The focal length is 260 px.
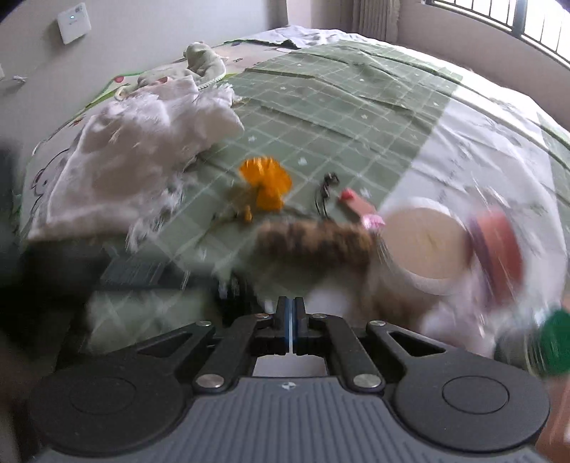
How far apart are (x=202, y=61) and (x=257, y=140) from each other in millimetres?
467

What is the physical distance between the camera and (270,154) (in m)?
0.38

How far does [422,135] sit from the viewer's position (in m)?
0.41

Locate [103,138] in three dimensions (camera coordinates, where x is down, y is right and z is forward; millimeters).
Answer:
(-166, -302, 334)

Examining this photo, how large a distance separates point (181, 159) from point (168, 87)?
12.53 inches

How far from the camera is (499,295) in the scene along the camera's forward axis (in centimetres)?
14.1

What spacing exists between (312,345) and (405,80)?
2.375 feet

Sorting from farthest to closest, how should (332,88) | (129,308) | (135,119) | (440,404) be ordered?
(332,88) > (135,119) > (129,308) > (440,404)

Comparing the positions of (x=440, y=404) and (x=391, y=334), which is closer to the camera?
(x=440, y=404)

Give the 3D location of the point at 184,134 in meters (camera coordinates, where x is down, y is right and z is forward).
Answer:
(-0.136, -0.135, 0.305)

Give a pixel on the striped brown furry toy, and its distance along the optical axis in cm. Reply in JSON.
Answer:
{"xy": [313, 238], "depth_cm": 25.1}

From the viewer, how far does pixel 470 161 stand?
366 millimetres

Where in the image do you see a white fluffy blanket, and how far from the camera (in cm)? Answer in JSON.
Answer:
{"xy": [143, 142], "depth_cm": 29.3}

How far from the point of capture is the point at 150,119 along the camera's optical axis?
0.30m

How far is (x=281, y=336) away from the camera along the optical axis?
8.8 cm

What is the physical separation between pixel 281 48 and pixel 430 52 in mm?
1325

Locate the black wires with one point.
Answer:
[325,194]

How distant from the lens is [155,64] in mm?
941

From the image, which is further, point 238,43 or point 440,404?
point 238,43

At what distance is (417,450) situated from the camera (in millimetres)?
33
